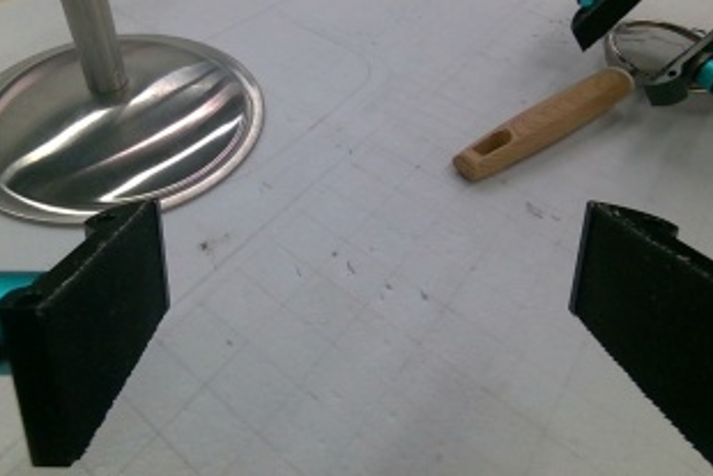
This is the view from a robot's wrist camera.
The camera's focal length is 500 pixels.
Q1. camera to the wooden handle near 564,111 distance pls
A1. It's 9.8 in away.

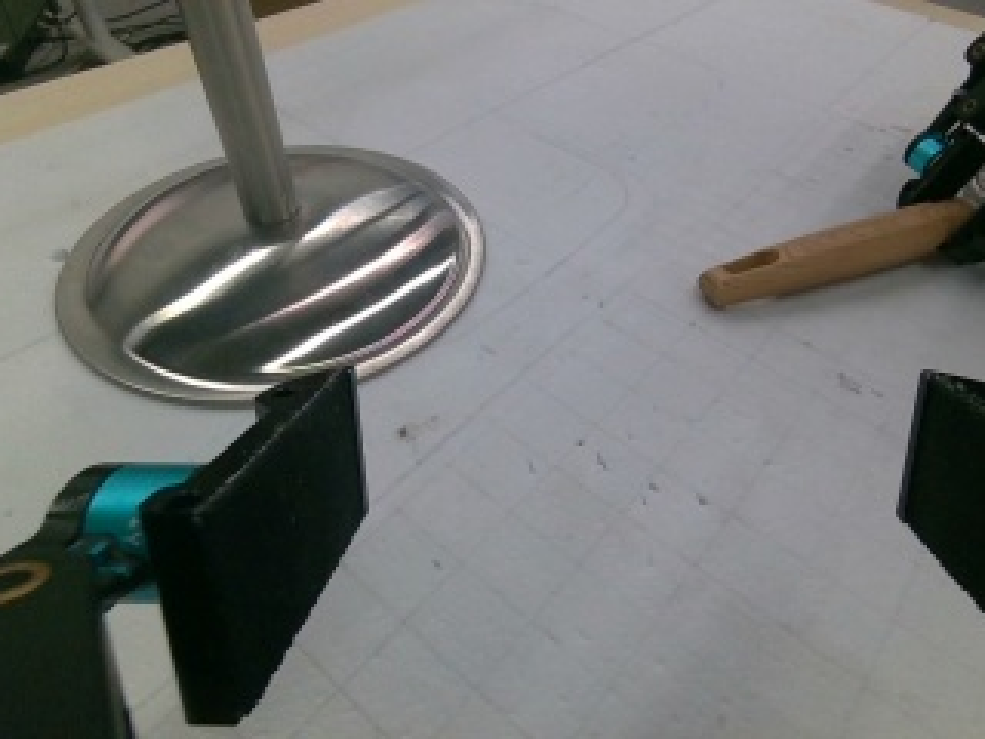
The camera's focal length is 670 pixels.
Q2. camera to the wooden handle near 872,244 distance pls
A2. It's 10.0 in away.

